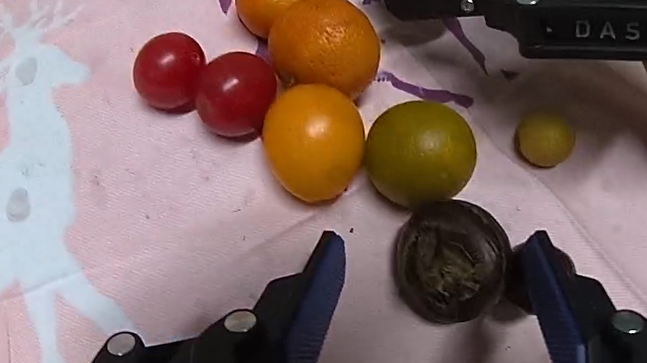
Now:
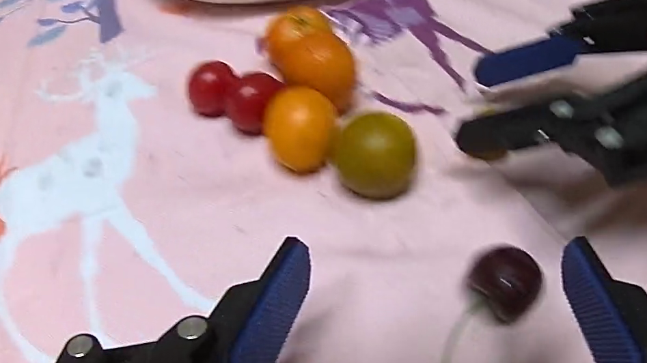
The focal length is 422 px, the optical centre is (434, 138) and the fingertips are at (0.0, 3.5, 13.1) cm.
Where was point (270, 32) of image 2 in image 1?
out of view
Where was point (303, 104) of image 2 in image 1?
[323, 113]
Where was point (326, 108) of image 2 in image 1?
[354, 116]
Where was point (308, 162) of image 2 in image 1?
[331, 192]
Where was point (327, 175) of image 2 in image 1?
[354, 197]
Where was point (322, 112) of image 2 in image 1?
[350, 122]
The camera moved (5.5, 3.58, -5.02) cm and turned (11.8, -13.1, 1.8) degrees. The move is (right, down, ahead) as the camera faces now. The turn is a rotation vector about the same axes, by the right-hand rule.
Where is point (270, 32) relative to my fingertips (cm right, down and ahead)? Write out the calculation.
Match in image 1: out of view, so can't triangulate
Estimated depth ≈ 22.9 cm
Right of the camera ≈ -9.7 cm
Down from the camera ≈ -6.2 cm
From the fingertips = (right, down, depth) - fingertips = (-9.7, -6.2, 22.9) - (0.0, 3.5, 13.1) = (-9.7, -9.7, 9.8) cm
Between the fingers? no
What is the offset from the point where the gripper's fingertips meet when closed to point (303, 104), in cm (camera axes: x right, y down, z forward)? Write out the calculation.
Match in image 1: (323, 113)
Lens distortion: small
With the camera's turn undone = (323, 113) rotated by (-11.8, 13.1, -1.8) degrees = (422, 202)
Disparity in x = 422 - 303 = 119 px
Pixels from centre = 422 - 434 = -12 px
Depth = (focal length * move right - pixels from centre * move ahead) / disparity = (422 * 5.5 - (-12) * (-5.02)) / 119 = (2321 - 60.24) / 119 = 2260.76 / 119 = 19.0 cm
Right of the camera ≈ -6.1 cm
Down from the camera ≈ -1.6 cm
From the fingertips = (right, down, depth) - fingertips = (-6.1, -1.6, 19.0) - (0.0, 3.5, 13.1) = (-6.1, -5.1, 5.9) cm
Between the fingers? no
